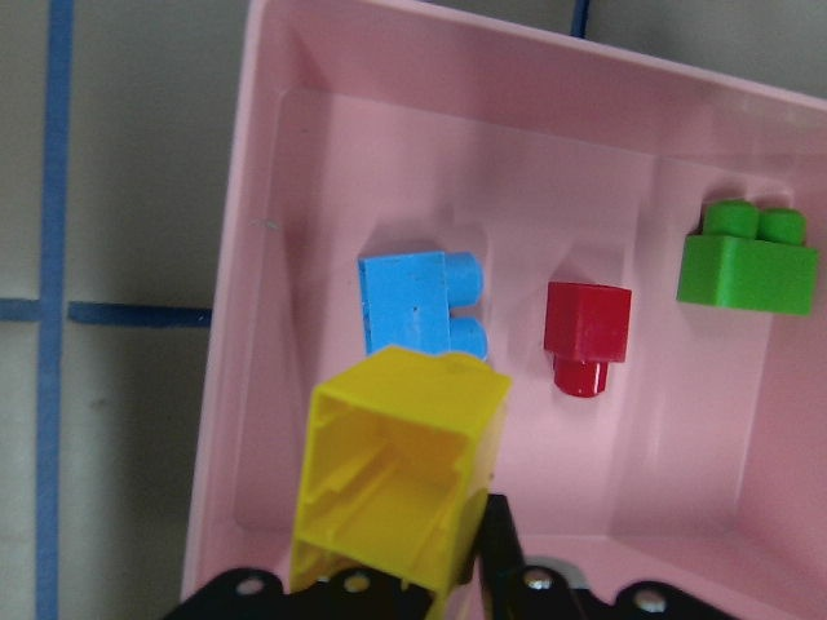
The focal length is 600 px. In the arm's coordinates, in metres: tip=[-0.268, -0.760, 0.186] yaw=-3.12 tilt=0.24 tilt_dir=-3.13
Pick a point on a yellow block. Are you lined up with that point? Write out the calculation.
Yellow block: at (415, 465)
Where the gripper would land: (367, 383)
Error right in the image ≈ -0.016 m (measured in the arm's xy plane; from this camera angle, the point appears right of the landing spot)
Error up in the image ≈ 0.025 m (measured in the arm's xy plane; from this camera angle, the point appears below the landing spot)
Image right, in the arm's axes = (cos(yaw), sin(yaw)) = (cos(-3.12), sin(-3.12)) = (-1.000, -0.022)
Image up, in the arm's axes = (-sin(yaw), cos(yaw)) = (0.022, -1.000)
Move = error right × image right + error up × image up = -0.016 × (-1.000, -0.022) + 0.025 × (0.022, -1.000) = (0.017, -0.025) m
New position = tip + move = (-0.268, -0.760) + (0.017, -0.025) = (-0.251, -0.785) m
Distance to move = √(0.017² + (-0.025)²) = 0.030 m
Lined up (within 0.02 m)? 0.030 ≥ 0.02, so no
